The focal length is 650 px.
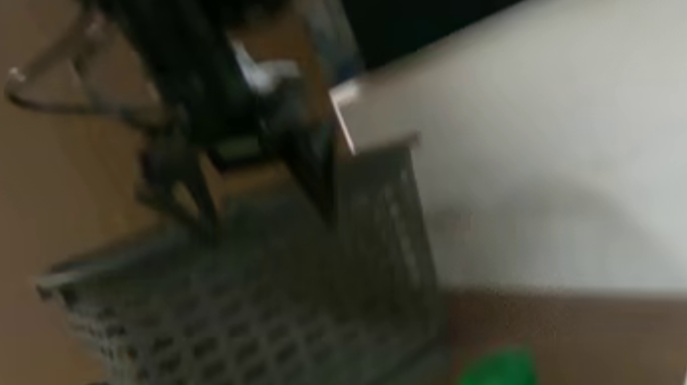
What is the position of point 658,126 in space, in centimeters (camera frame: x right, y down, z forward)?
(34.7, -7.4, 66.6)

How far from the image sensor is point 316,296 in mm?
698

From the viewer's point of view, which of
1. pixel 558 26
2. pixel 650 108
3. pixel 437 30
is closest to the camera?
pixel 650 108

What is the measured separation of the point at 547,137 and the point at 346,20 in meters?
0.533

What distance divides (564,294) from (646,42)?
363 millimetres

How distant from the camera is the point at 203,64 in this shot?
1.327 feet

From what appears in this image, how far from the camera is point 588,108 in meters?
0.736

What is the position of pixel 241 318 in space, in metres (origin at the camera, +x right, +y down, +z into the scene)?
(-0.096, 0.123, 0.652)

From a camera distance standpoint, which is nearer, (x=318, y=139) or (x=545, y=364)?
(x=318, y=139)

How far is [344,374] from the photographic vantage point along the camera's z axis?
28.39 inches

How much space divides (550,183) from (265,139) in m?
0.524

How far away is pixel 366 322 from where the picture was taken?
0.734 metres

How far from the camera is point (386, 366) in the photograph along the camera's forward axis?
0.753 m

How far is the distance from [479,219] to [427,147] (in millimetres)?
142

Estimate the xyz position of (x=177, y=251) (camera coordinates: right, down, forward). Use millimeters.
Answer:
(-146, 53, 614)

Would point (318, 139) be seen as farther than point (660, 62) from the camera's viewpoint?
No

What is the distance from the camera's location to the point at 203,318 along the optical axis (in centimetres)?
63.1

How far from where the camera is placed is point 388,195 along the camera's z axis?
0.745m

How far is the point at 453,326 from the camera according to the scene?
894mm

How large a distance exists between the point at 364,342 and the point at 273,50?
59.0 centimetres

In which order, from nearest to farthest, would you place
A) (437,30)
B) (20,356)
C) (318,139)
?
1. (318,139)
2. (20,356)
3. (437,30)

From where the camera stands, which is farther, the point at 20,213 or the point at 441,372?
the point at 20,213

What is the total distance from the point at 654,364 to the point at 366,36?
0.791 metres
